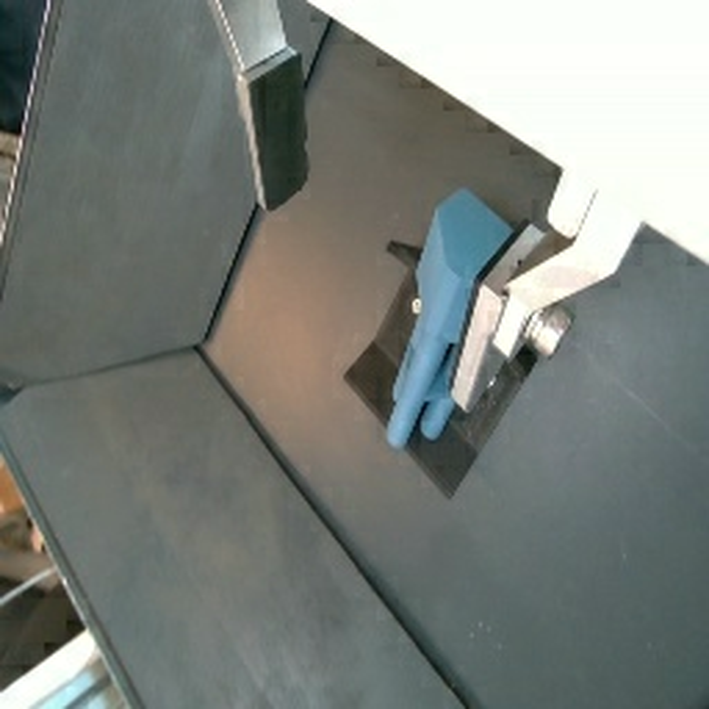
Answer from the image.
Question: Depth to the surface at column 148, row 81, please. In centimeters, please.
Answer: About 39.5 cm from the camera.

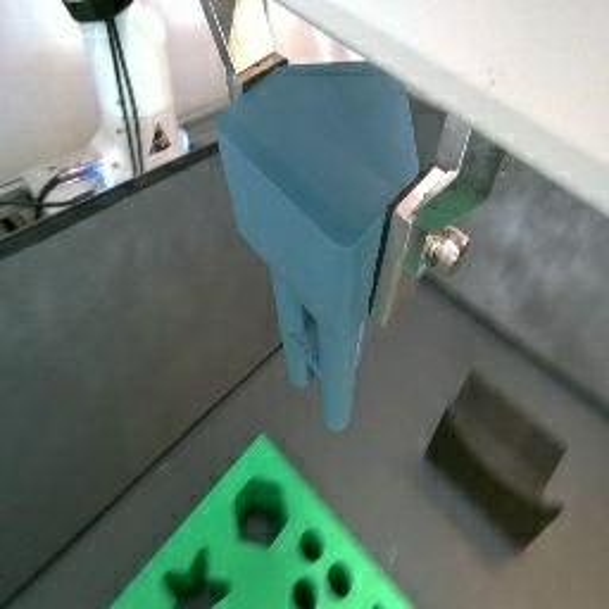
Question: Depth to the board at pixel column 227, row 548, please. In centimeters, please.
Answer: About 32.4 cm from the camera.

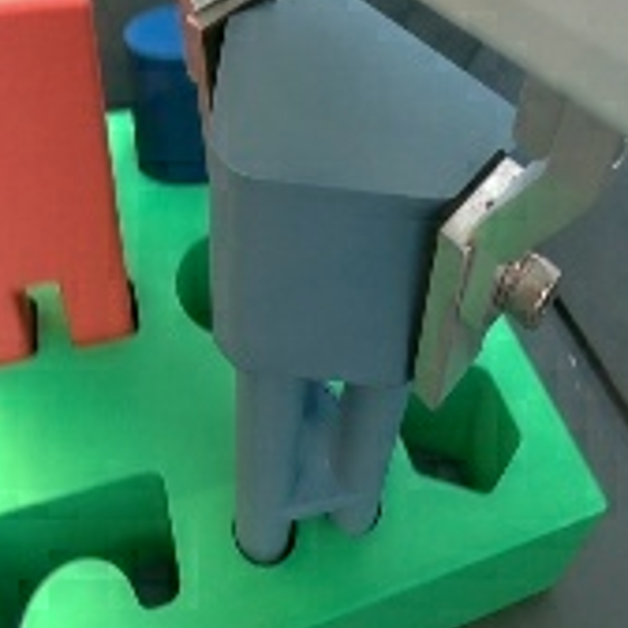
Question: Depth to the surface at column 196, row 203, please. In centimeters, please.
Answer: About 28.3 cm from the camera.

